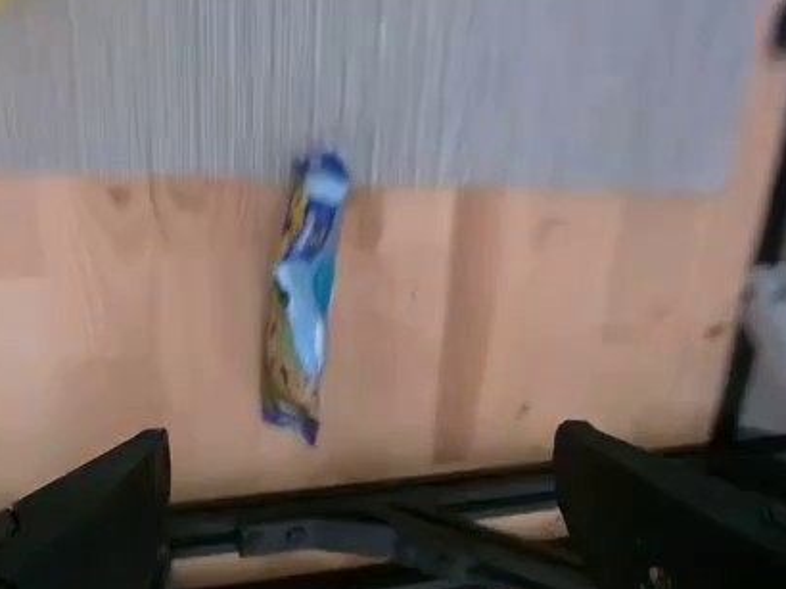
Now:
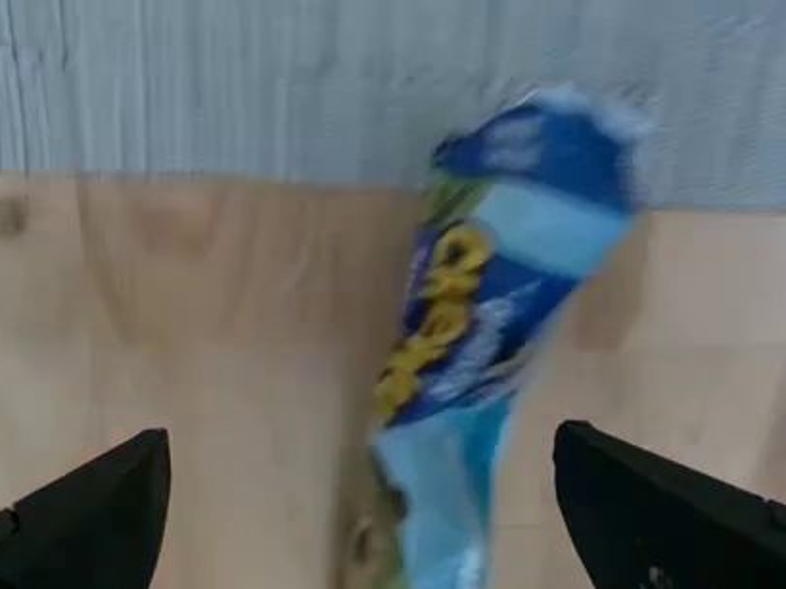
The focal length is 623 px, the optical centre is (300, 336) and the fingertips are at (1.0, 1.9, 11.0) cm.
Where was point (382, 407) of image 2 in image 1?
[277, 257]
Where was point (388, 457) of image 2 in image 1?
[281, 278]
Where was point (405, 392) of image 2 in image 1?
[285, 249]
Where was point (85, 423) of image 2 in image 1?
[145, 290]
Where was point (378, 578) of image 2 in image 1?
[281, 336]
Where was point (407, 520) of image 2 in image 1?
[289, 305]
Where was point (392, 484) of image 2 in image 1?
[282, 289]
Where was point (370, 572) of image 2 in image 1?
[278, 336]
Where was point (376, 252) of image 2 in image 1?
[271, 206]
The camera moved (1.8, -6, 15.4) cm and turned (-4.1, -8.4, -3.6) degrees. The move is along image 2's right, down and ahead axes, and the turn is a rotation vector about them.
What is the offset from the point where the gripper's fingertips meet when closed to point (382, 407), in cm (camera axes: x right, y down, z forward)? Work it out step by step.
Same point in image 1: (277, 257)
Lens distortion: small
Without the rotation = (277, 257) rotated by (4.1, 8.4, 3.6) degrees = (375, 212)
Disparity in y = 212 - 407 = -195 px
Pixels from centre = 212 - 336 = -124 px
Depth = (focal length · move down - pixels from centre · move ahead) / disparity = (623 · (-6) - (-124) · 15.4) / (-195) = (-3738 - (-1909.6)) / (-195) = -1828.4 / (-195) = 9.4 cm
Right of the camera = (x - centre x) · depth / focal length = (382 - 300) · 9.4 / 623 = 1.2 cm
Down from the camera = (y - centre y) · depth / focal length = (407 - 336) · 9.4 / 623 = 1.1 cm
From the fingertips = (right, down, depth) - fingertips = (1.2, 1.1, 9.4) - (1.0, 1.9, 11.0) = (0.2, -0.8, -1.6) cm
If I closed now, would that point be between the fingertips? maybe
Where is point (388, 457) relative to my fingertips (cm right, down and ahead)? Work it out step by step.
Same point in image 1: (281, 278)
Lens distortion: small
Without the rotation = (281, 278) rotated by (4.1, 8.4, 3.6) degrees = (378, 234)
Disparity in y = 234 - 457 = -223 px
Pixels from centre = 234 - 336 = -102 px
Depth = (focal length · move down - pixels from centre · move ahead) / disparity = (623 · (-6) - (-102) · 15.4) / (-223) = (-3738 - (-1570.8)) / (-223) = -2167.2 / (-223) = 9.7 cm
Right of the camera = (x - centre x) · depth / focal length = (388 - 300) · 9.7 / 623 = 1.4 cm
Down from the camera = (y - centre y) · depth / focal length = (457 - 336) · 9.7 / 623 = 1.9 cm
From the fingertips = (right, down, depth) - fingertips = (1.4, 1.9, 9.7) - (1.0, 1.9, 11.0) = (0.4, 0.0, -1.3) cm
If I closed now, would that point be between the fingertips? yes
